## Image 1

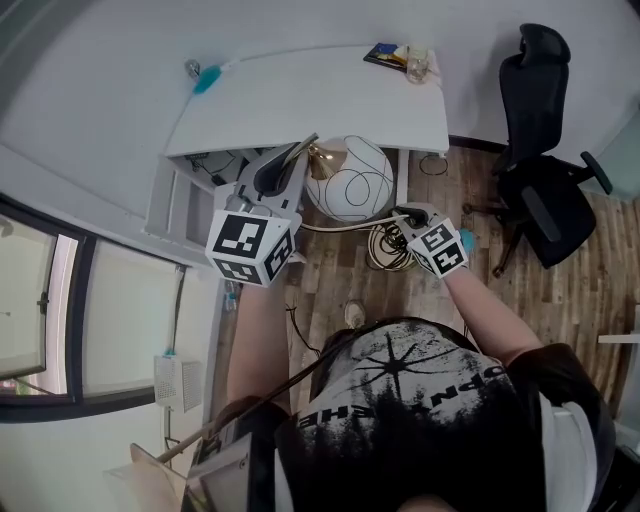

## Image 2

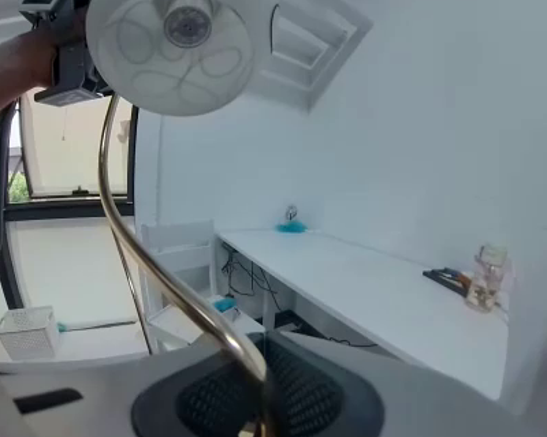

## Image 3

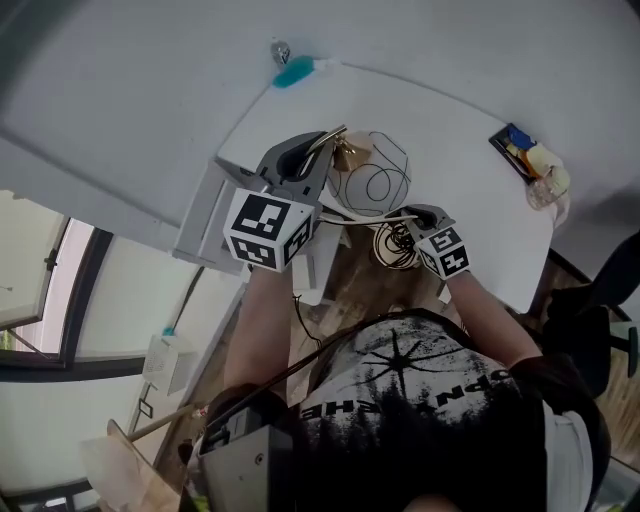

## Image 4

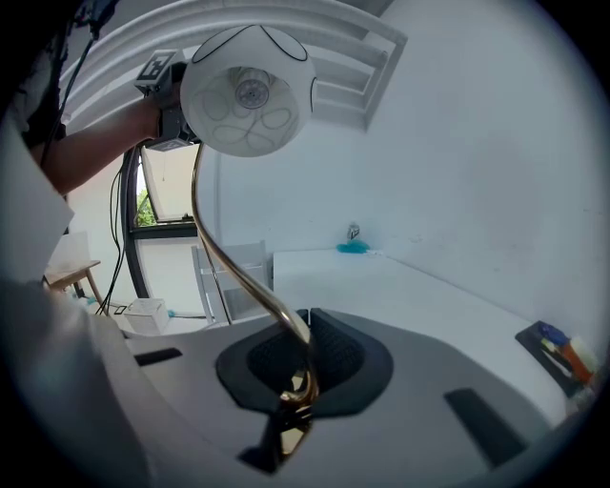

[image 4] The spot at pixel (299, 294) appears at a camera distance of 39.7 cm.
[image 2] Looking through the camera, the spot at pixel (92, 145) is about 112.7 cm away.
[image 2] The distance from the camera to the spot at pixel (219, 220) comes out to 113.6 cm.
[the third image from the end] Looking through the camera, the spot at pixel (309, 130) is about 136.4 cm away.
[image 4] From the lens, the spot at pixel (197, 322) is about 98.8 cm away.
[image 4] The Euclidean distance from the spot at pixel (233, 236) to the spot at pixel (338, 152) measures 81.6 cm.
